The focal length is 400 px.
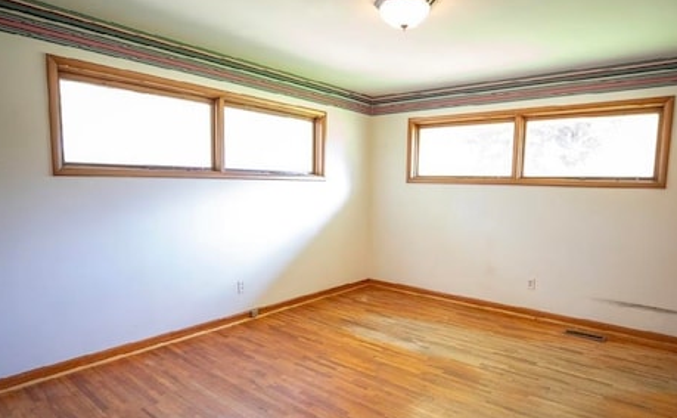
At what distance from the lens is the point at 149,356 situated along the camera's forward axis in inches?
125

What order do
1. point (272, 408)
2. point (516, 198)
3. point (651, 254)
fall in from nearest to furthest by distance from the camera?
point (272, 408)
point (651, 254)
point (516, 198)

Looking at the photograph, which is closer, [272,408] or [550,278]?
[272,408]

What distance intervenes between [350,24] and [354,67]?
1050 mm

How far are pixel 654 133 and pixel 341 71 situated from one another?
290 cm

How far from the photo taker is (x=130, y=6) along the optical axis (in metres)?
2.67

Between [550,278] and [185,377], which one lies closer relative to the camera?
[185,377]

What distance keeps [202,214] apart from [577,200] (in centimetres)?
350

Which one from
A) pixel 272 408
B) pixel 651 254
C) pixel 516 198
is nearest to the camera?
pixel 272 408

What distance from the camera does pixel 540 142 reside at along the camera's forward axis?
13.3ft

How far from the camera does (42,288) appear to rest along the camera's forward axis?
2807 millimetres

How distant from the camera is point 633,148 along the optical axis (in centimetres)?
355

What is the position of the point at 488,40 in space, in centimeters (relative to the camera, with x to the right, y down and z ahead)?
(114, -126, 302)

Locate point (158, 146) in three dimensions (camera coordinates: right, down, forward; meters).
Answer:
(-1.46, -0.50, 3.43)

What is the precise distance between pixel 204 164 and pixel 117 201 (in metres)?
0.82

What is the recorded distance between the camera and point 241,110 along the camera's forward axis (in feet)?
13.1

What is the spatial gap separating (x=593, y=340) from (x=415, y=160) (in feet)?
8.83

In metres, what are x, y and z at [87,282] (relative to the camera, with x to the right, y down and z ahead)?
(-1.80, 0.54, 3.00)

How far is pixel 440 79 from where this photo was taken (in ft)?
13.8

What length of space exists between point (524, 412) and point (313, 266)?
2.80 meters

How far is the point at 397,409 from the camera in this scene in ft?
7.79

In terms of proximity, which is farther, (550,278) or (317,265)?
(317,265)

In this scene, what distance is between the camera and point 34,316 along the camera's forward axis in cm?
278
